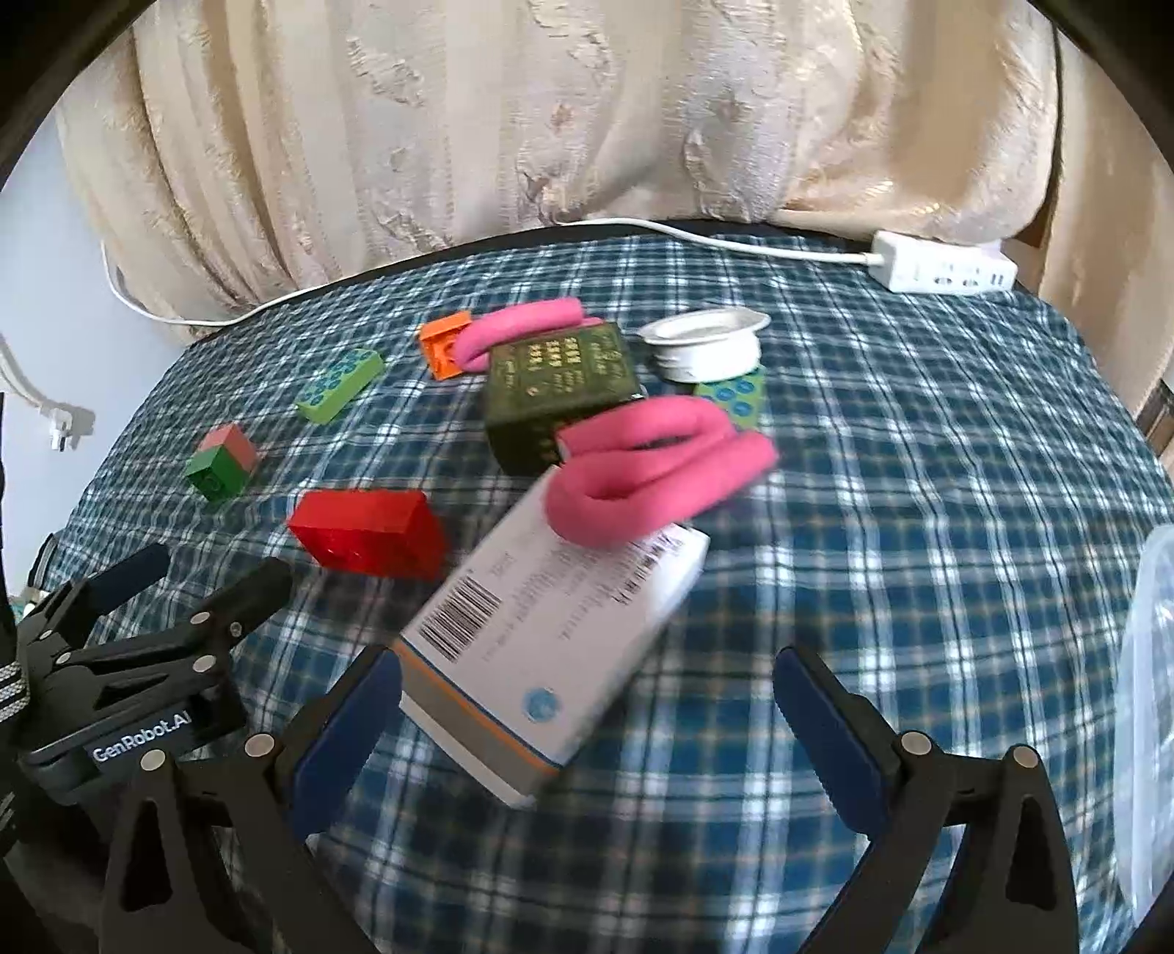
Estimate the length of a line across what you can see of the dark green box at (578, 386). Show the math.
Actual size ≈ 6.6 cm
Endpoints: (484, 423), (634, 365)
Size in the image = √((634 - 484)² + (423 - 365)²) = 161 px
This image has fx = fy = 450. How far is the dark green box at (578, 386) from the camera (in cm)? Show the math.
Depth = focal length × actual size / size in the image = 450 × 6.6 / 161 = 18.4 cm
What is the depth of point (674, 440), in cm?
15.9
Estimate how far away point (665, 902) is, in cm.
9.3
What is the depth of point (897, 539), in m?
0.149
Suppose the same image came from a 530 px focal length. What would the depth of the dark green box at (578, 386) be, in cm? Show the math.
Depth = focal length × actual size / size in the image = 530 × 6.6 / 161 = 21.7 cm
